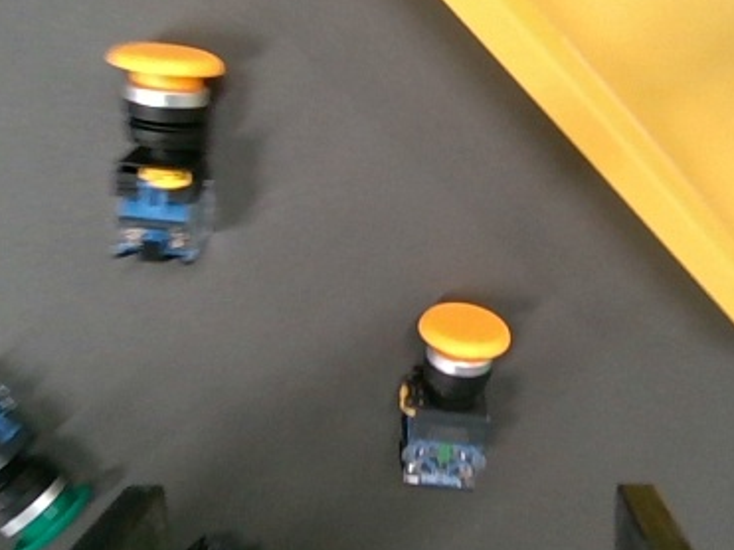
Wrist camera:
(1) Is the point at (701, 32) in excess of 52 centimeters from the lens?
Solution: no
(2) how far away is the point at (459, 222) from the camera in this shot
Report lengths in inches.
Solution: It's roughly 12.7 inches from the lens.
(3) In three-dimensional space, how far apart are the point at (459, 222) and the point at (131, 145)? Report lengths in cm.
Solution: The distance is about 13.7 centimeters.
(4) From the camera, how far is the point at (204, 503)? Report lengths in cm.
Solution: Depth: 37.6 centimeters.
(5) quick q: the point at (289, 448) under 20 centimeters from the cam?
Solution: no
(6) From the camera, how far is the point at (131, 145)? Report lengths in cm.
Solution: 30.9 centimeters.
